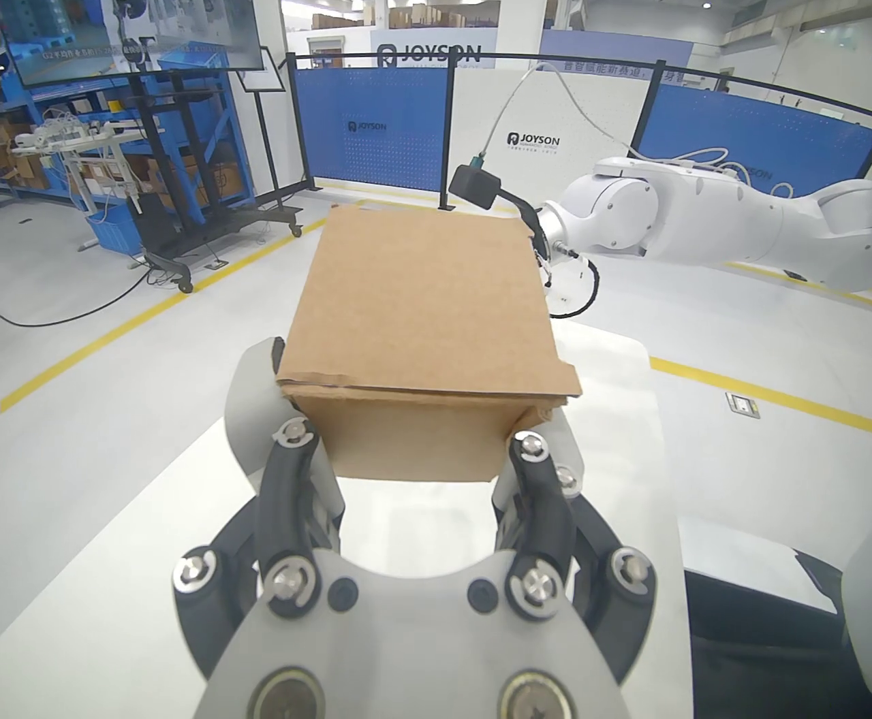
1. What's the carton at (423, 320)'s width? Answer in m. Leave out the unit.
0.079
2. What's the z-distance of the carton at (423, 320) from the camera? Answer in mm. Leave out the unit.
100
